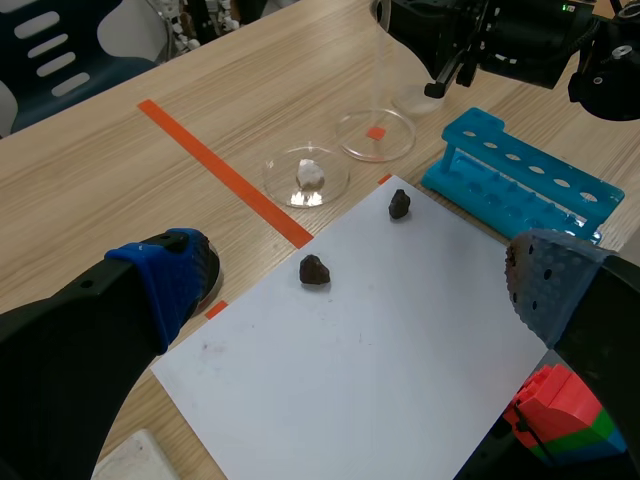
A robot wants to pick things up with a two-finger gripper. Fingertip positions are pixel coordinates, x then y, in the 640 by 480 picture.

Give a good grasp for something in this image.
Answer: [[299, 288], [326, 262]]

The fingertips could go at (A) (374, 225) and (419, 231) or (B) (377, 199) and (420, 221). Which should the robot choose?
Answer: B

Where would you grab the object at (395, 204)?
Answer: [[378, 207], [418, 214]]

